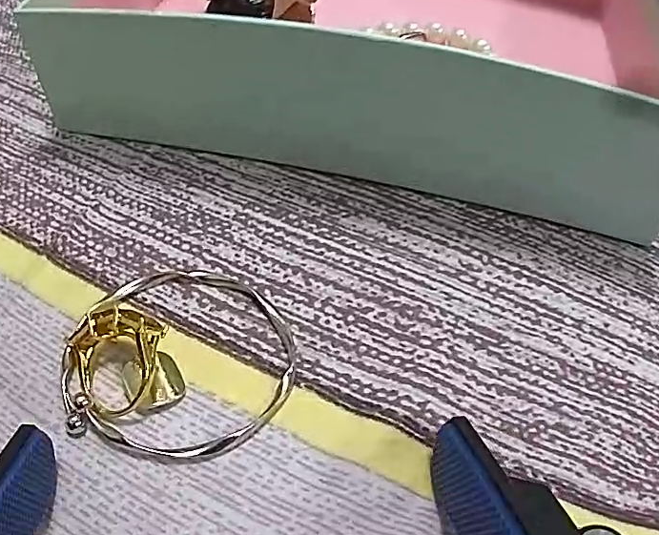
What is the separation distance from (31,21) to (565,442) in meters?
0.18

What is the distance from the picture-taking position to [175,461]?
0.378 ft

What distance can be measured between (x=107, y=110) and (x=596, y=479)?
16.8cm

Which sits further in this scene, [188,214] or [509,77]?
[188,214]

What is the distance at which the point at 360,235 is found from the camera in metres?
0.16

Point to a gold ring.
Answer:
(125,367)

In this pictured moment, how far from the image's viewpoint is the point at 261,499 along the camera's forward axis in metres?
0.11

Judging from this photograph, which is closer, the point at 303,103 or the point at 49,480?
the point at 49,480

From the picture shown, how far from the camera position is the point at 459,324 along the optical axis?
141 mm

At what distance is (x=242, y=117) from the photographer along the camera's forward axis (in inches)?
6.22

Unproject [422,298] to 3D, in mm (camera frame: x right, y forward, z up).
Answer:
(23, 145, -8)

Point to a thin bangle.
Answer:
[247,380]

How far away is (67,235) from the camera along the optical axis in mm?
151

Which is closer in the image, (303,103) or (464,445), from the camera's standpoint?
(464,445)

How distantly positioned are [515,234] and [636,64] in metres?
0.09

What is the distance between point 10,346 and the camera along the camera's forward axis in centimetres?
12.8

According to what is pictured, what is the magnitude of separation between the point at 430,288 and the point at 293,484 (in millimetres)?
60

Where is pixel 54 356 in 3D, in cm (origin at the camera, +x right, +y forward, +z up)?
(-6.5, 12.8, -2.2)

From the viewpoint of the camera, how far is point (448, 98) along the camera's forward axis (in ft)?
0.45

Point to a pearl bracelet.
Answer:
(427, 37)
